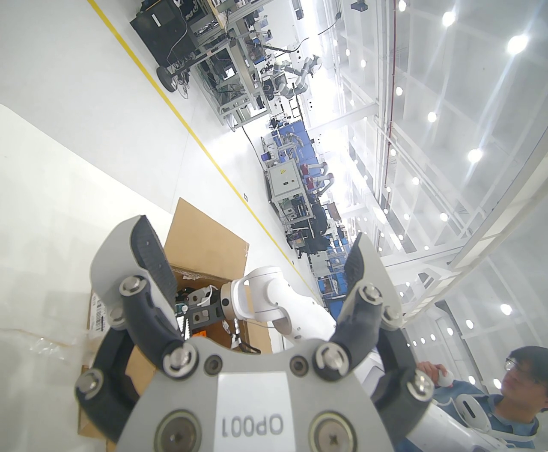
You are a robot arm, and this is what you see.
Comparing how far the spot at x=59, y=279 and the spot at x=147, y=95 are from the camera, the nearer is the spot at x=59, y=279.
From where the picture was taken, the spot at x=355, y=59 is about 18.6 feet away.
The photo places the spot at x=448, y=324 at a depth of 19.5 feet.
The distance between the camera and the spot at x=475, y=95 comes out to 10.2 feet.
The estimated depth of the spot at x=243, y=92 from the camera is 11.8 feet.
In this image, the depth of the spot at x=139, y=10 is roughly 6.3 feet.
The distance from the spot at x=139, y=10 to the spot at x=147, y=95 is 3.7 feet.
